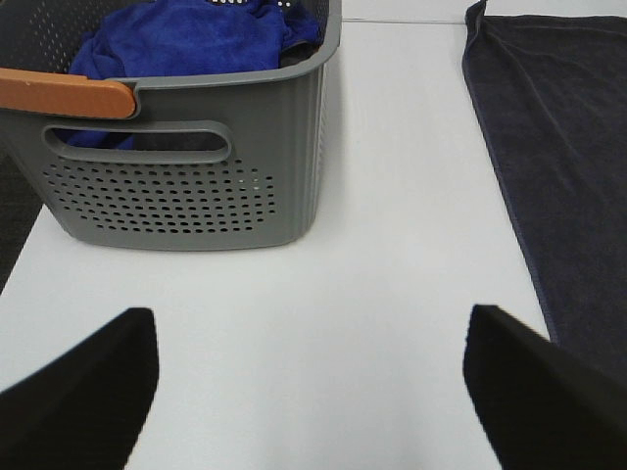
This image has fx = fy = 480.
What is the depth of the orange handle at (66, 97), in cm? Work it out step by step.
Actual size ≈ 2.4 cm
Edges: (65, 114), (69, 74)
Apparent size = √((69 - 65)² + (114 - 74)²) = 40 px
Distance from the camera = focal length × actual size / apparent size = 480 × 2.4 / 40 = 28.8 cm
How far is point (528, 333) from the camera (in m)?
0.102
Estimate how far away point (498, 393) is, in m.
0.104
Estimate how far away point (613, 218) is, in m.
0.465
